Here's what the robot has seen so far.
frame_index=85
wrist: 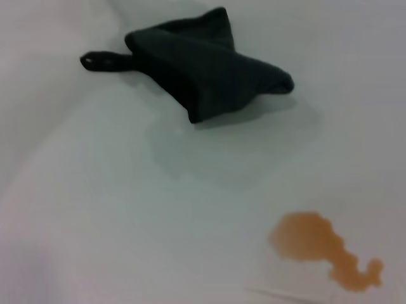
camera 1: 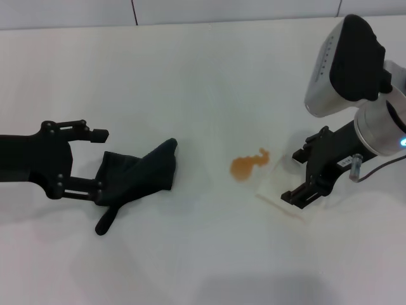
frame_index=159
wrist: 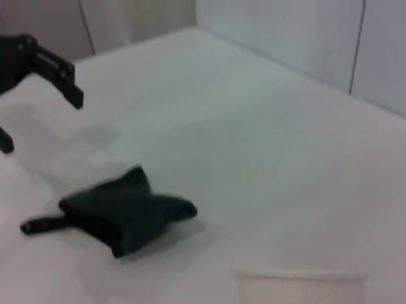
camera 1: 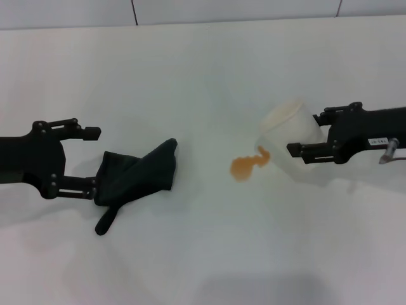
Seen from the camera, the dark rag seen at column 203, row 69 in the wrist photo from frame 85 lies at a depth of 28 centimeters.
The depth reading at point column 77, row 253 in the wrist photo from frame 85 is 24 centimeters.
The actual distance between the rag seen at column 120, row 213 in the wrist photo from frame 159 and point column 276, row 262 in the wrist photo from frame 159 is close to 14 centimeters.
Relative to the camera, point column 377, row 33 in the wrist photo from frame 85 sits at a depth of 33 centimeters.
